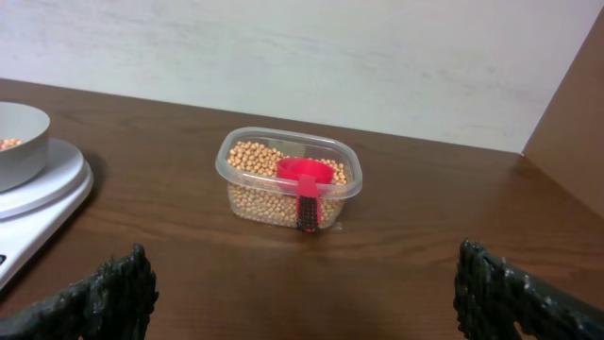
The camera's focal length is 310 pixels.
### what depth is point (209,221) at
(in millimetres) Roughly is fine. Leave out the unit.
343

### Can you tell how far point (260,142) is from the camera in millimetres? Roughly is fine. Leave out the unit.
389

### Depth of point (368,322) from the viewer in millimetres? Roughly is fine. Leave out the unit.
264

